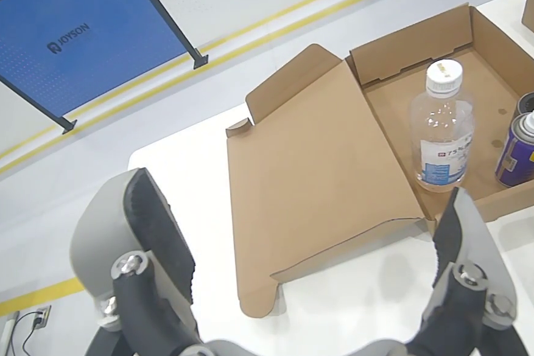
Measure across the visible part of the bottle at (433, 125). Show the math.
Actual size ≈ 6.1 cm
Endpoints: (411, 127), (474, 123)
Size in the image = sqrt((474 - 411)^2 + (127 - 123)^2) = 63 px
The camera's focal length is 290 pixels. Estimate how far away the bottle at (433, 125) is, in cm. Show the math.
Distance from the camera = focal length * actual size / size in the image = 290 * 6.1 / 63 = 28.1 cm
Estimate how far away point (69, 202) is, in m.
2.008
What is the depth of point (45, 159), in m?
2.492
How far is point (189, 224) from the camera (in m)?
0.502
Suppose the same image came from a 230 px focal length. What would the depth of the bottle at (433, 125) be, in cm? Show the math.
Distance from the camera = focal length * actual size / size in the image = 230 * 6.1 / 63 = 22.3 cm
